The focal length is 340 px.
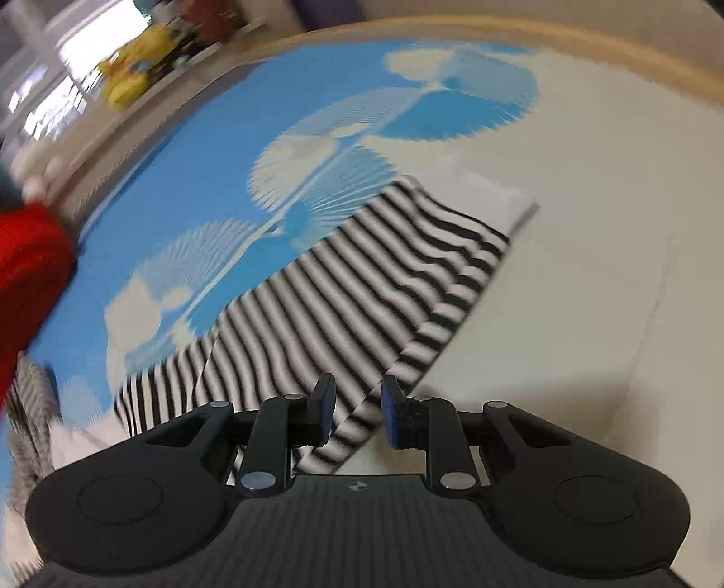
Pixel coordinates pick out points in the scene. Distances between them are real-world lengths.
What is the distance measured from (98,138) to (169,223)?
810 mm

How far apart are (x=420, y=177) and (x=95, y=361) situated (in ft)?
1.56

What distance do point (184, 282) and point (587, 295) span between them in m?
0.40

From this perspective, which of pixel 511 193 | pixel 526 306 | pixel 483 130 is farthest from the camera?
pixel 483 130

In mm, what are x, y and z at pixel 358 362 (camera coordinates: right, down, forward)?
(0, 41, 233)

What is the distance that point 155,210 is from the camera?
1.665 feet

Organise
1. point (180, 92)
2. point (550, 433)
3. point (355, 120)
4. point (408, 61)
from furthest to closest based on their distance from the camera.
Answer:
point (180, 92) → point (408, 61) → point (355, 120) → point (550, 433)

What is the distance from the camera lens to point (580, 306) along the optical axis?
0.20m

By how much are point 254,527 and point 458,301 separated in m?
0.21

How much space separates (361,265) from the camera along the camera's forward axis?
0.907 feet

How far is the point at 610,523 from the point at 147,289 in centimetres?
48.1

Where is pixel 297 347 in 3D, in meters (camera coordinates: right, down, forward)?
(-0.048, 0.034, 0.257)

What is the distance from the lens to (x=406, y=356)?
223 mm

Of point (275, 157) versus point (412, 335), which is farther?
point (275, 157)

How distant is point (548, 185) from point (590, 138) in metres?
0.09

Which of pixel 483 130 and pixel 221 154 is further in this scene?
pixel 221 154

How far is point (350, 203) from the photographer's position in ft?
1.06

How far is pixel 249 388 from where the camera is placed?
0.25 m

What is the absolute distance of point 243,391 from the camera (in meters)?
0.25

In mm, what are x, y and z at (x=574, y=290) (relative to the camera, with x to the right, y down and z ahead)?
(152, -9, 204)

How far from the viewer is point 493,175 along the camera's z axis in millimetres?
282

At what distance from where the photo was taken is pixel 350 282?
0.27 m

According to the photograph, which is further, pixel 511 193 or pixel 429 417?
pixel 511 193
